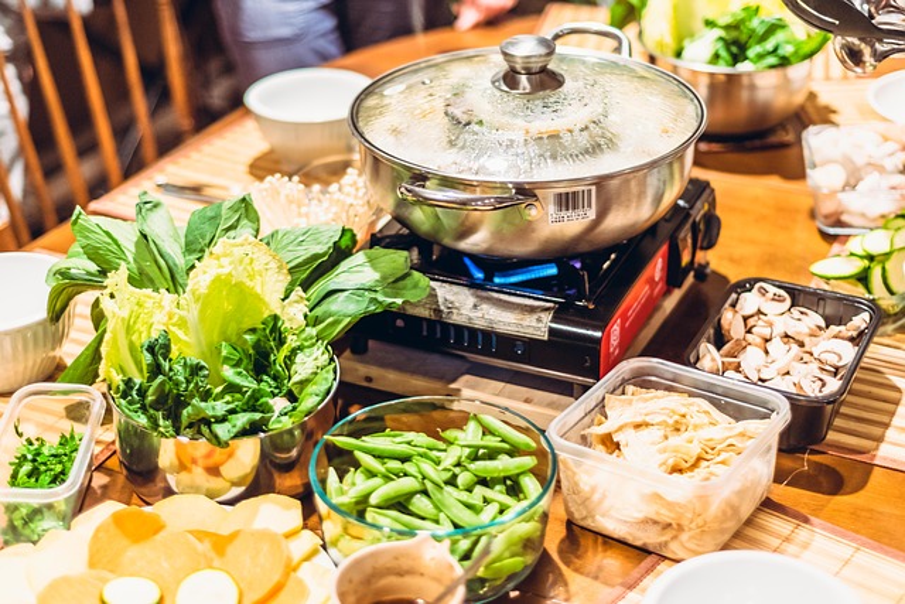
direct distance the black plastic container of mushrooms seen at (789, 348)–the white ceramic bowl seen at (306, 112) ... 75 centimeters
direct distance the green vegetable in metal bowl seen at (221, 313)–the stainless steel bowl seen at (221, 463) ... 13 centimeters
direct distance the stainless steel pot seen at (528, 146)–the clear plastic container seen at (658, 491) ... 33 centimeters
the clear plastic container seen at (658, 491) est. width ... 17 centimeters
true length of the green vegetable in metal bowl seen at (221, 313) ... 31 centimeters
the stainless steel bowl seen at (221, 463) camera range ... 133 centimeters
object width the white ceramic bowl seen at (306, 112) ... 14 centimeters
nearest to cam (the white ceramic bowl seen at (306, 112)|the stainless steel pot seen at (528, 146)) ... The stainless steel pot
